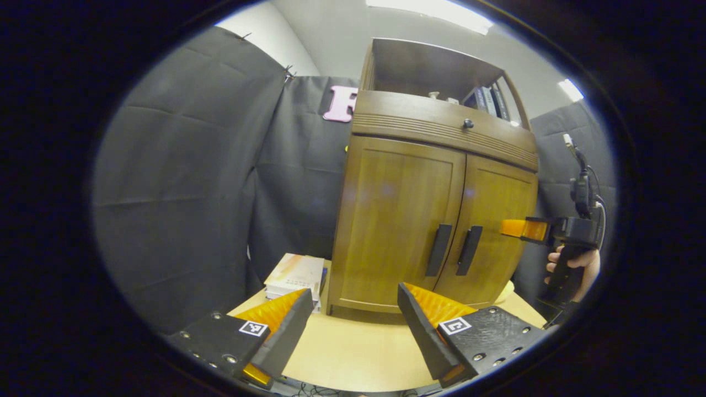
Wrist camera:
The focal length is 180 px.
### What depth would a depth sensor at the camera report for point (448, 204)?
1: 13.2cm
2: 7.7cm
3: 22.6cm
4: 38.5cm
4

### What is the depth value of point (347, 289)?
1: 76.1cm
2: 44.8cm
2

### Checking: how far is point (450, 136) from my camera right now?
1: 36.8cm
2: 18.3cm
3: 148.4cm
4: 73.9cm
1

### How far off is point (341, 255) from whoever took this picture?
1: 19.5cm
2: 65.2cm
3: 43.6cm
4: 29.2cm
3

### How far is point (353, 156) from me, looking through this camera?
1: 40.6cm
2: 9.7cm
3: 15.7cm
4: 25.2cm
1

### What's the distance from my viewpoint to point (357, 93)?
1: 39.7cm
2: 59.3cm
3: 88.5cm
1

